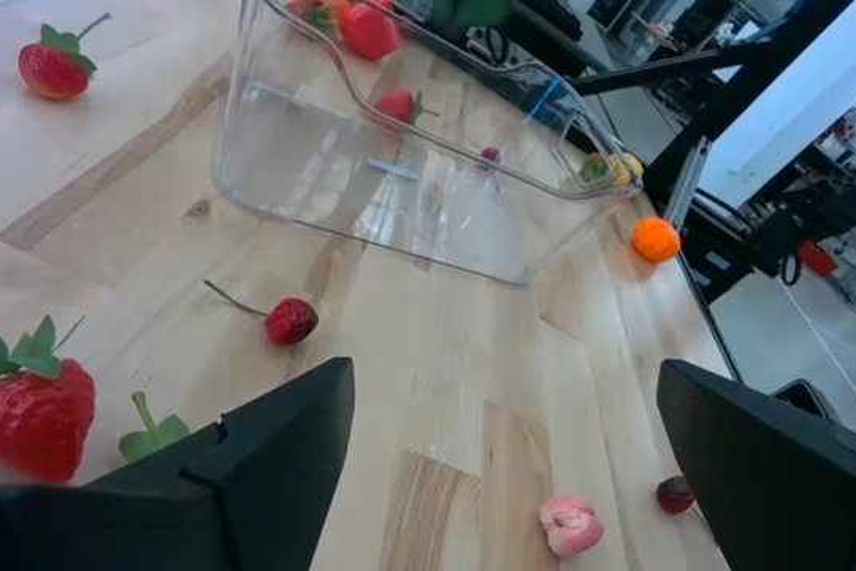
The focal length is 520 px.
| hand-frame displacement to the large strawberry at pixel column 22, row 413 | left 12.3 centimetres, down 1.9 centimetres and forward 1.5 centimetres |
